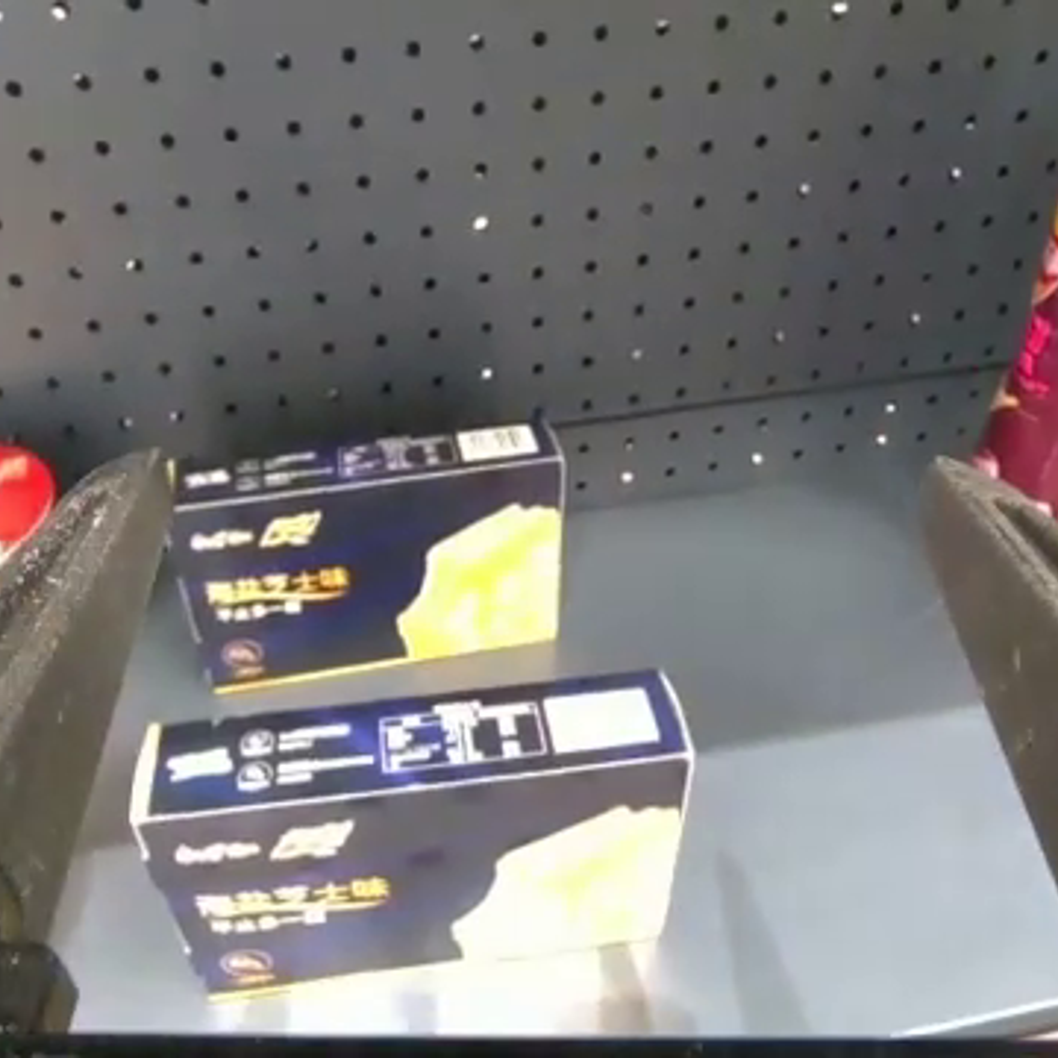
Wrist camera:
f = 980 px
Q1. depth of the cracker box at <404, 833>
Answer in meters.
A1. Approximately 0.278 m.

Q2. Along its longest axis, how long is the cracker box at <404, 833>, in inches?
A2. Approximately 6.1 in.

